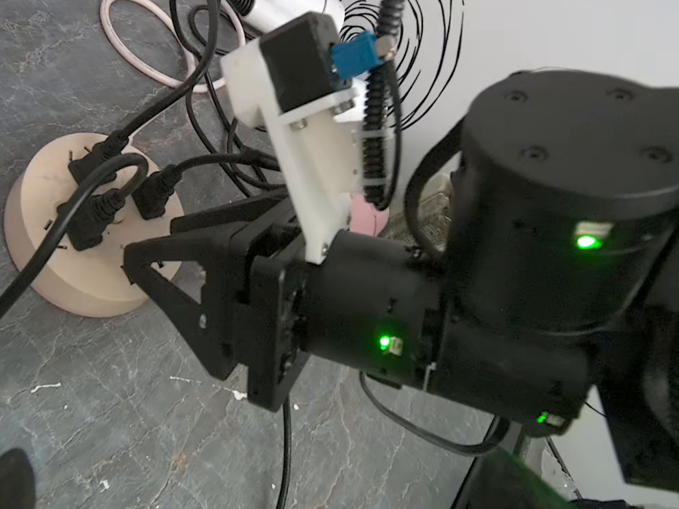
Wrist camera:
Input: Quick one: pixel (x=183, y=475) or pixel (x=438, y=333), which is farther out from the camera?
Output: Pixel (x=183, y=475)
Input: depth of pixel (x=439, y=503)
A rough figure will do.
Output: About 472 mm
Input: Tell which is farther away: pixel (x=451, y=17) or pixel (x=276, y=376).
Output: Pixel (x=451, y=17)
Input: Please tell me the depth of pixel (x=149, y=40) as seen from the camera. A rough figure will do.
Output: About 385 mm
Input: How far from the camera would you say pixel (x=57, y=181) is? A rough figure will do.
Output: About 242 mm
Input: Distance, pixel (x=183, y=475) to pixel (x=57, y=181)? A rough figure will do.
Output: About 181 mm
